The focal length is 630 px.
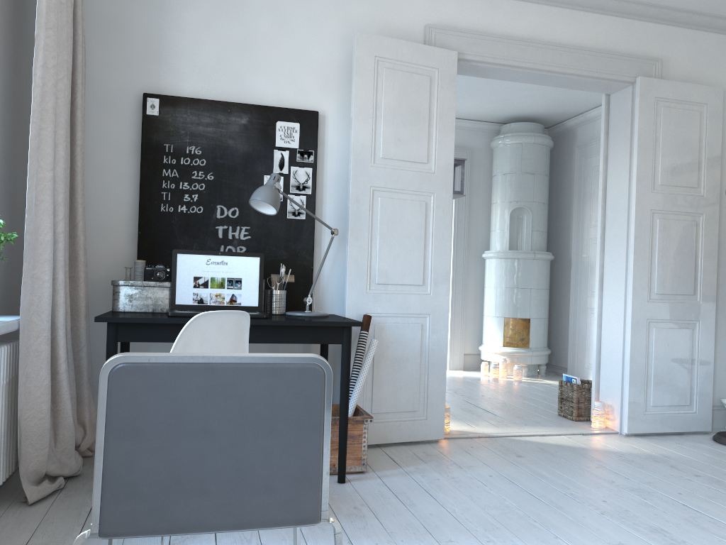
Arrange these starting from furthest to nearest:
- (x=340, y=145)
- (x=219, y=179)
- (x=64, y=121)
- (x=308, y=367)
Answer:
(x=340, y=145)
(x=219, y=179)
(x=64, y=121)
(x=308, y=367)

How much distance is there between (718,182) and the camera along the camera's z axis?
167 inches

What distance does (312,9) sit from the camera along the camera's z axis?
11.9ft

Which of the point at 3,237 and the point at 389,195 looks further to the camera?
the point at 389,195

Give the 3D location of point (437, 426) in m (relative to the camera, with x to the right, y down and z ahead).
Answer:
(0.44, 0.85, 3.75)

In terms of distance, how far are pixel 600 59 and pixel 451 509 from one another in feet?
9.92

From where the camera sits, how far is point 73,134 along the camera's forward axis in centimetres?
302

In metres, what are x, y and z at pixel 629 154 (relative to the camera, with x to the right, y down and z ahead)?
(1.77, -0.86, 4.18)

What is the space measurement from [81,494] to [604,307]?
11.2 ft

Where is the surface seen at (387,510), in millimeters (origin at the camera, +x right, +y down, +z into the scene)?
(101, 938, 2605)

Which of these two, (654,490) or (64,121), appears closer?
(64,121)

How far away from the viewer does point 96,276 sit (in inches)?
132

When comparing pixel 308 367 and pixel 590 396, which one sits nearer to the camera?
pixel 308 367

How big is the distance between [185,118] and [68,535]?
2.13m

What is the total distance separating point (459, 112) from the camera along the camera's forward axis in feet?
22.2

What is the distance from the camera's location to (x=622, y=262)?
4204 millimetres

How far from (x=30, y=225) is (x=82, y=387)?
3.05 ft

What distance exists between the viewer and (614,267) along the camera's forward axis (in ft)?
14.1

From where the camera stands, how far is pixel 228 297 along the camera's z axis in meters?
3.14

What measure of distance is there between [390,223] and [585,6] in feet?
6.44

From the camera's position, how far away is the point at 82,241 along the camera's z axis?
9.92 feet

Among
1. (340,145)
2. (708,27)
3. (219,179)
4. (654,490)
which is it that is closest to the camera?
(654,490)

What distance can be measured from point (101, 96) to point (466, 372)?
4777 millimetres
